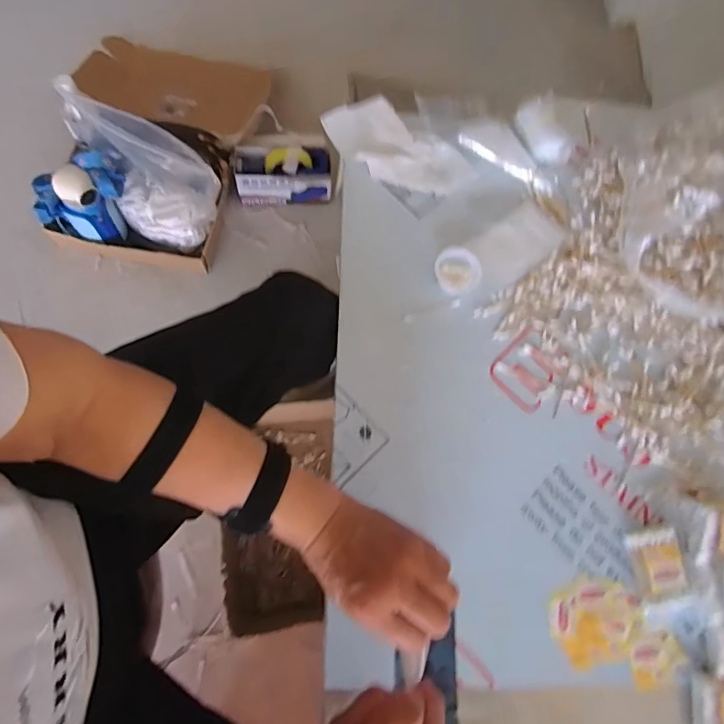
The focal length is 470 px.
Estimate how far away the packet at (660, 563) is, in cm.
47.8
